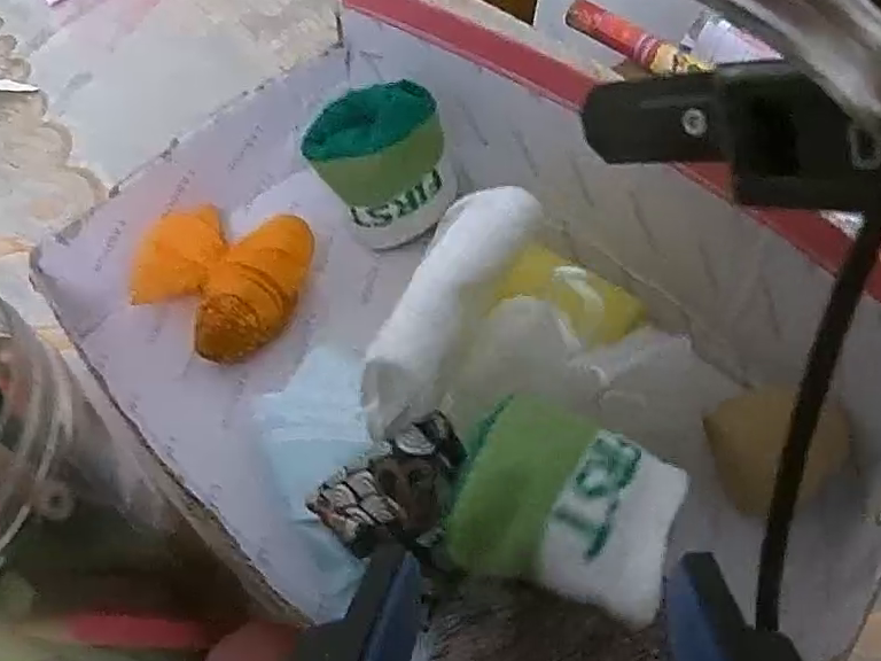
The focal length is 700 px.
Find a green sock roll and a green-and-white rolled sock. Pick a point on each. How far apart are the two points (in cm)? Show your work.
Green sock roll: pixel (386, 166), depth ≈ 23.9 cm
Green-and-white rolled sock: pixel (569, 511), depth ≈ 14.3 cm
Difference in the image plane ≈ 12.0 cm
Depth difference = 23.9 - 14.3 = 9.6 cm
Straight-line distance = √(difference in the image plane² + depth difference²) = √(12.0² + 9.6²) = 15.4 cm
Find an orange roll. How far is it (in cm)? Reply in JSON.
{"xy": [248, 281], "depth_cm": 23.1}
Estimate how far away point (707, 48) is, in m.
0.82
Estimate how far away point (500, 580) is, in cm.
15.8
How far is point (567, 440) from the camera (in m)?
0.15
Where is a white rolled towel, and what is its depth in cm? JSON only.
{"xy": [454, 281], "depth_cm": 18.8}
